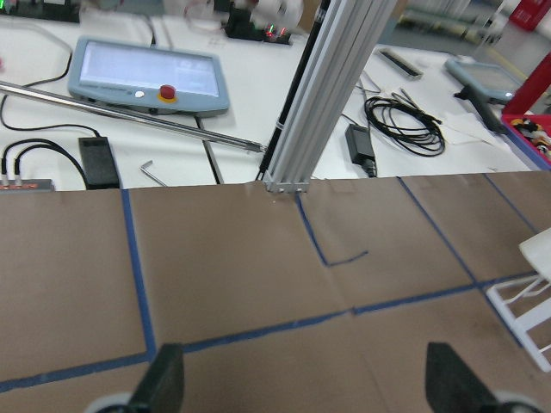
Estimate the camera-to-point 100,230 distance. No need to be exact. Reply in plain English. Its depth is about 0.48 m.
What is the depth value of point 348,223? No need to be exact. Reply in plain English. About 0.62 m.
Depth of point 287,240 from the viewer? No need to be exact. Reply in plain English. That's 0.56 m.
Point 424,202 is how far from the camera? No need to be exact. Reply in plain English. 0.71 m or so.
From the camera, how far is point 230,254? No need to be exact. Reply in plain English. 0.52 m from the camera.
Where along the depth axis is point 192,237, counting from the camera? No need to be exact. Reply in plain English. Close to 0.52 m.
